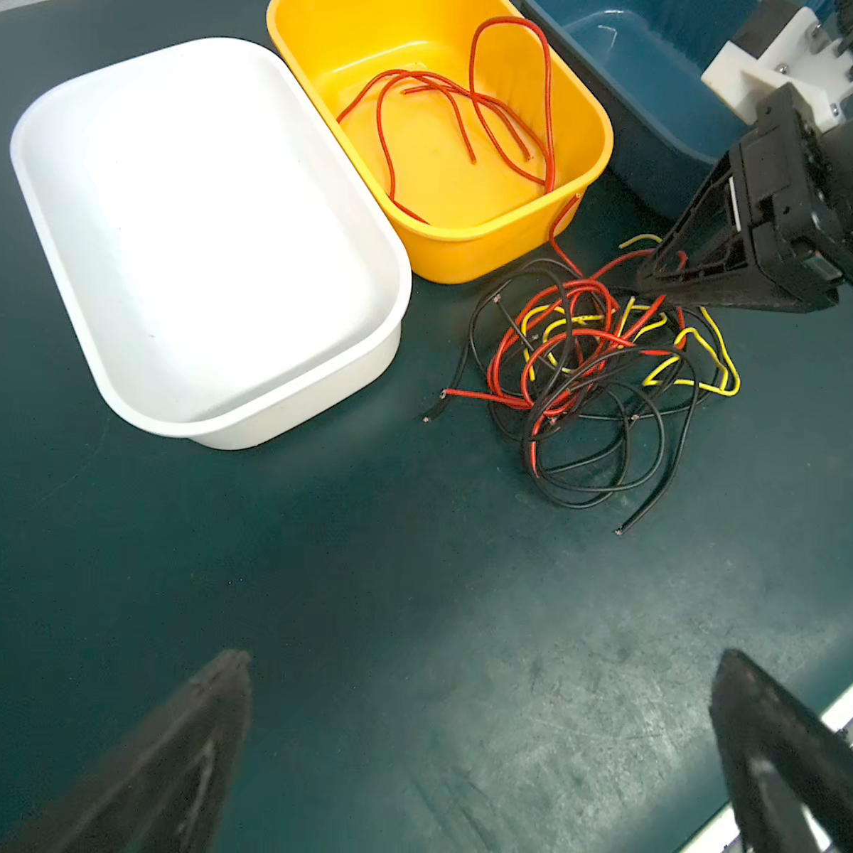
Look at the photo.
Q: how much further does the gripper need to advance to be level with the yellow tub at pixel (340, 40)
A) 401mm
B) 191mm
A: A) 401mm
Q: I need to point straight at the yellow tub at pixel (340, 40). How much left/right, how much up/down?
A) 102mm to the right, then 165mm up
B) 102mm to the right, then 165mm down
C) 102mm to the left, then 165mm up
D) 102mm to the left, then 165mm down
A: C) 102mm to the left, then 165mm up
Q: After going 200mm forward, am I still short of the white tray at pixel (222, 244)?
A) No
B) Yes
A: B) Yes
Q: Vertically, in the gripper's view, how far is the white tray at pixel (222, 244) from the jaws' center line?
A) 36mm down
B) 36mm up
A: B) 36mm up
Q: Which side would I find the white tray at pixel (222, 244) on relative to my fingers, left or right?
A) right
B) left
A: B) left
